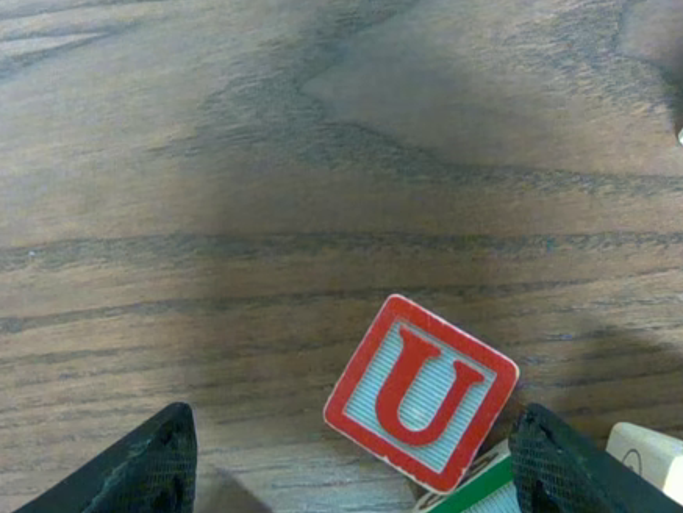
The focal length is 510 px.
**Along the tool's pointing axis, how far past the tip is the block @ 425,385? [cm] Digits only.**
0.9

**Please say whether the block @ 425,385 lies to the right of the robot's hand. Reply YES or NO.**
YES

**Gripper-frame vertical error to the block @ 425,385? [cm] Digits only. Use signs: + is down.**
-0.4

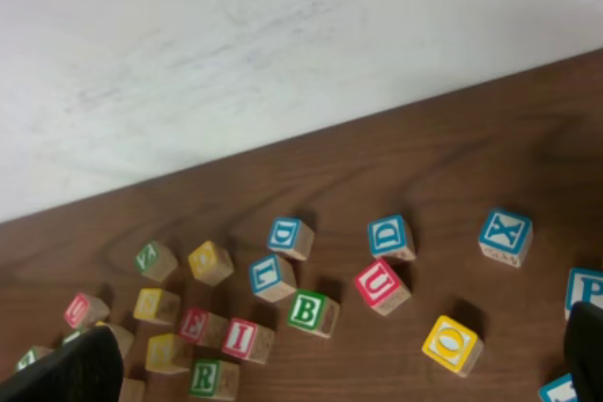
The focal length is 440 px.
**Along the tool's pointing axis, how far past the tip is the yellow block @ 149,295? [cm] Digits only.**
29.5

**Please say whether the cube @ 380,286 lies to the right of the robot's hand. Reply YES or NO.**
YES

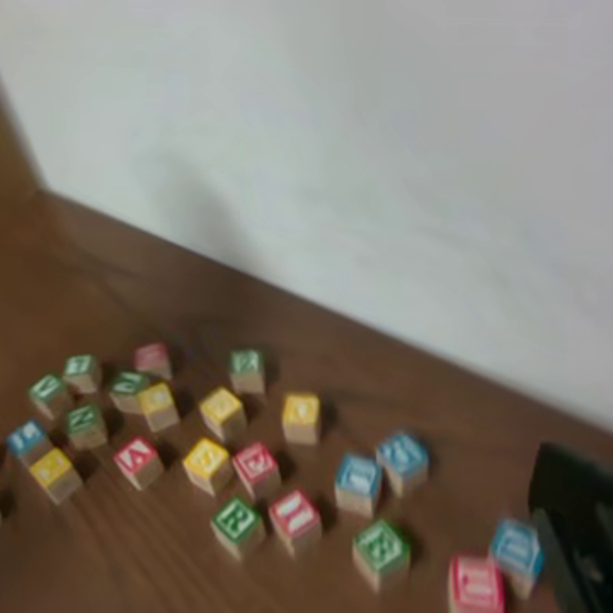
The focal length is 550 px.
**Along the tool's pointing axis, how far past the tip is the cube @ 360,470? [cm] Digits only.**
27.4

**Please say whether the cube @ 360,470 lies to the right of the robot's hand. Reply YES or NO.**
YES

